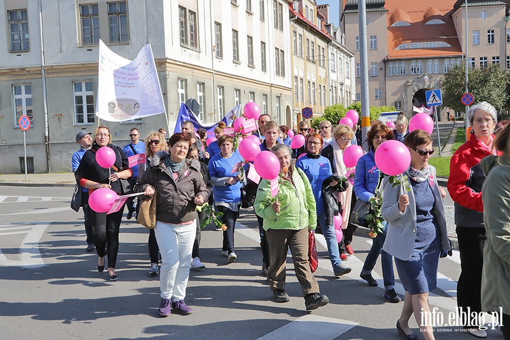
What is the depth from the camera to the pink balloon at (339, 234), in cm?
718.8
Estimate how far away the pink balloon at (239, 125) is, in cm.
1082.0
